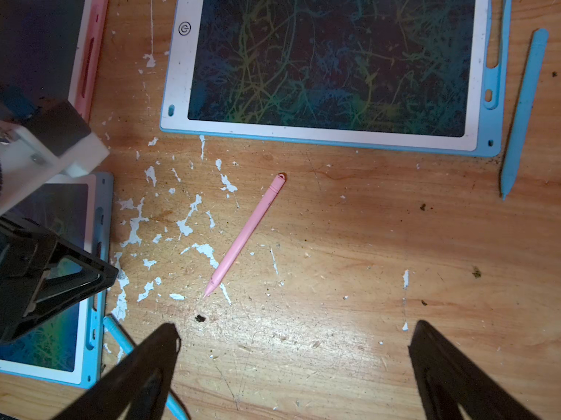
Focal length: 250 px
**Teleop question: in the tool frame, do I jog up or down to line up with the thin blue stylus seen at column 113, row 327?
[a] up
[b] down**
[b]

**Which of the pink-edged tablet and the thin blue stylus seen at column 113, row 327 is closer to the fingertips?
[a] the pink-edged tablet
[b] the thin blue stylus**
[b]

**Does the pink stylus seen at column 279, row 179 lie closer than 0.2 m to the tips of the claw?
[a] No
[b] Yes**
[b]

